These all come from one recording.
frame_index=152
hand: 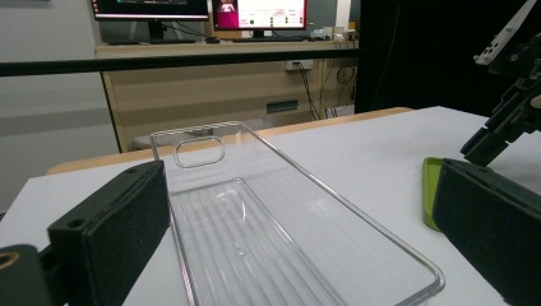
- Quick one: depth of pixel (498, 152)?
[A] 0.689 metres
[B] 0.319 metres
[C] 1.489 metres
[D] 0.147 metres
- B
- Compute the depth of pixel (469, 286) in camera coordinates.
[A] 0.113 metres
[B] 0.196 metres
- B
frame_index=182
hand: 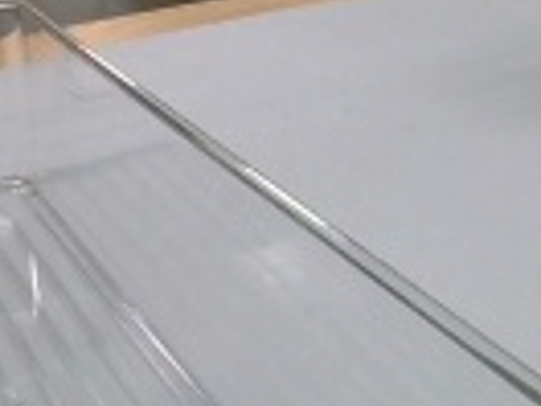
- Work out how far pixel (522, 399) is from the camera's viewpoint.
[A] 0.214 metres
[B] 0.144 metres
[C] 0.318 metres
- B
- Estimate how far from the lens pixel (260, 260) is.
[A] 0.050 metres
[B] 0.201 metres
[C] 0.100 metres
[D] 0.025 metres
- B
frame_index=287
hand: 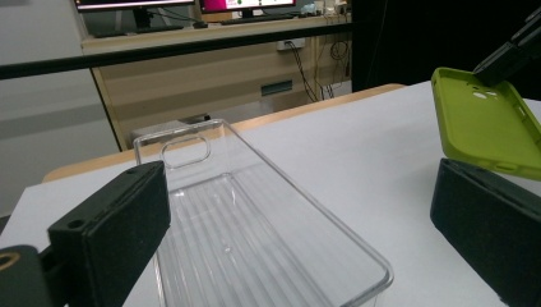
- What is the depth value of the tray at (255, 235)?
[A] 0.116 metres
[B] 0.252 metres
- B
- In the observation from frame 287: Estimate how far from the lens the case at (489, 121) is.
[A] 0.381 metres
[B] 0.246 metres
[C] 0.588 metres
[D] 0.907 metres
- B
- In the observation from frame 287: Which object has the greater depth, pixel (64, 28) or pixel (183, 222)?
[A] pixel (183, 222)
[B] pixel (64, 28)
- B
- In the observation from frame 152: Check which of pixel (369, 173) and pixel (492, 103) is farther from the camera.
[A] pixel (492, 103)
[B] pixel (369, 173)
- A
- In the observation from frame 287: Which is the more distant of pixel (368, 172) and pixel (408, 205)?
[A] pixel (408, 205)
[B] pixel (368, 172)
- B
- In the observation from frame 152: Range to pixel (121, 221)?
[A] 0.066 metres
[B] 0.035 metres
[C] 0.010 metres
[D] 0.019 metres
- A
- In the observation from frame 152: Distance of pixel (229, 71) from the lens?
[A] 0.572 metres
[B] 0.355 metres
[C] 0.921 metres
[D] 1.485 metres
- D
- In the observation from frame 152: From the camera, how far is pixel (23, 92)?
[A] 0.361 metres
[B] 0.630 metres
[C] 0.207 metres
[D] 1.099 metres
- D
